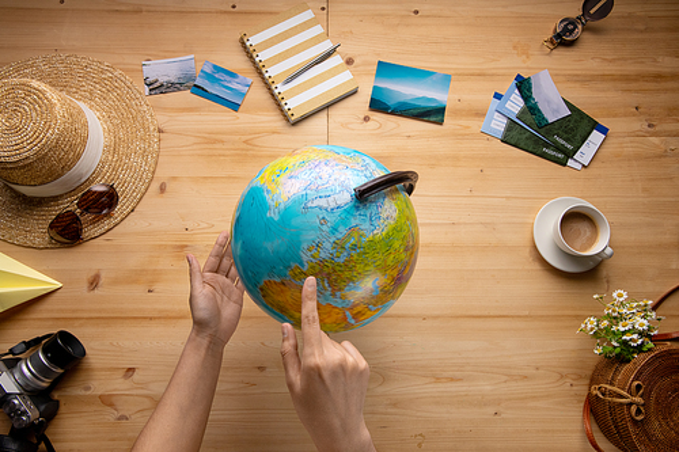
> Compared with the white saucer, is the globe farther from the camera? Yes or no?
no
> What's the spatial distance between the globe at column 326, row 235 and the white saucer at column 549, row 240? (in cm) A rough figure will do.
51
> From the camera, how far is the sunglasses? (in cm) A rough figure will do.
79
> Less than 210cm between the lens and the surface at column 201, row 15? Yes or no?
yes
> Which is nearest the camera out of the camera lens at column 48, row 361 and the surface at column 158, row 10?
camera lens at column 48, row 361
